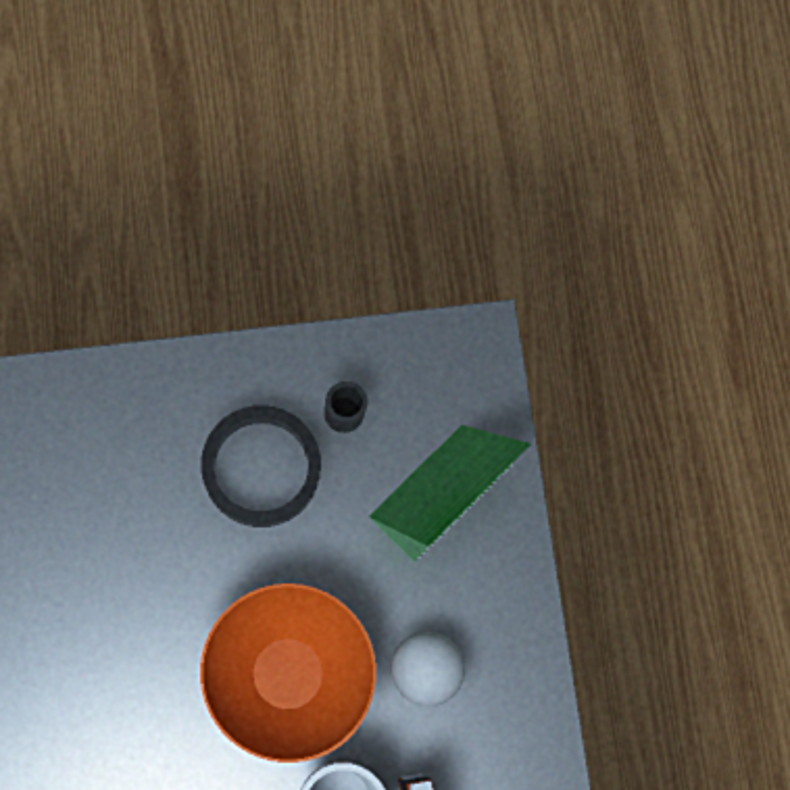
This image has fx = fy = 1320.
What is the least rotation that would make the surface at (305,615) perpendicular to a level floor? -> 35 degrees
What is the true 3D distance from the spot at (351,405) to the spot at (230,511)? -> 0.135 m
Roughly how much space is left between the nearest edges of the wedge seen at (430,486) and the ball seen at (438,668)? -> 0.057 m
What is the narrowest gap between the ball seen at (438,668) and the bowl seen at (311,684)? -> 0.024 m
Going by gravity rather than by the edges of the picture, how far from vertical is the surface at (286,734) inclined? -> 35 degrees
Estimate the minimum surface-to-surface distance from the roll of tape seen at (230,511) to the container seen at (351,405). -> 0.018 m
